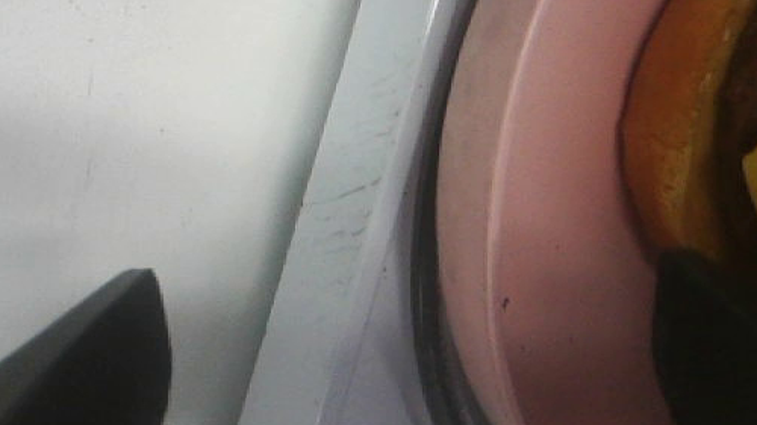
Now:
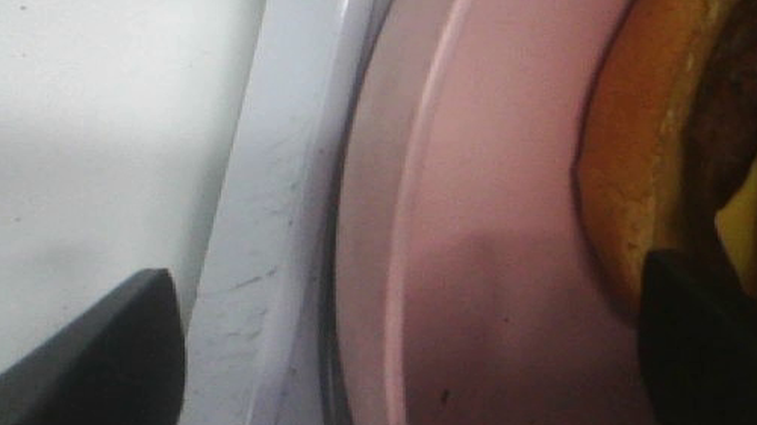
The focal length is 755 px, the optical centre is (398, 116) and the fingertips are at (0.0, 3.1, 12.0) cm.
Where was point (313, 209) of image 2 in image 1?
[412, 133]
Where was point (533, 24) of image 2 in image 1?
out of view
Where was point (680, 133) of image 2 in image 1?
[715, 93]
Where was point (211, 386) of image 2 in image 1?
[317, 275]
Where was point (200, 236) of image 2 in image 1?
[305, 159]
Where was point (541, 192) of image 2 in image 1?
[592, 141]
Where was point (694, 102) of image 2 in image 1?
[728, 67]
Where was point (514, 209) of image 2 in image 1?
[570, 155]
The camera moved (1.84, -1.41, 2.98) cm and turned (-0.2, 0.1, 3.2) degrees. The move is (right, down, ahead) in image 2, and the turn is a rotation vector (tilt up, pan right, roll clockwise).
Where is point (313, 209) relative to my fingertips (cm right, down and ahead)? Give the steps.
Match in image 1: (412, 133)
Lens distortion: small
Without the rotation = (412, 133) rotated by (0.2, -0.1, -3.2) degrees = (412, 130)
Disparity in x = 412 - 313 = 99 px
Pixels from centre = 412 - 398 = 14 px
Depth = (focal length × move right - pixels from centre × move ahead) / disparity = (755 × 1.84 - 14 × 2.98) / 99 = (1389.2 - 41.72) / 99 = 1347.48 / 99 = 13.6 cm
Right of the camera = (x - centre x) × depth / focal length = (313 - 398) × 13.6 / 755 = -1.5 cm
Down from the camera = (y - centre y) × depth / focal length = (209 - 116) × 13.6 / 755 = 1.7 cm
Offset = (right, down, depth) - fingertips = (-1.5, 1.7, 13.6) - (0.0, 3.1, 12.0) = (-1.5, -1.4, 1.6) cm
Between the fingers? no
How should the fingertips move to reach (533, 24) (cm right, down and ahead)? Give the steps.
Match in image 1: out of view, so can't triangulate
Depth by eye ≈ 16.7 cm
Right of the camera = (x - centre x) × depth / focal length = (533 - 398) × 16.7 / 755 = 3.0 cm
Down from the camera = (y - centre y) × depth / focal length = (24 - 116) × 16.7 / 755 = -2.0 cm
Offset = (right, down, depth) - fingertips = (3.0, -2.0, 16.7) - (0.0, 3.1, 12.0) = (3.0, -5.1, 4.7) cm
Between the fingers? no
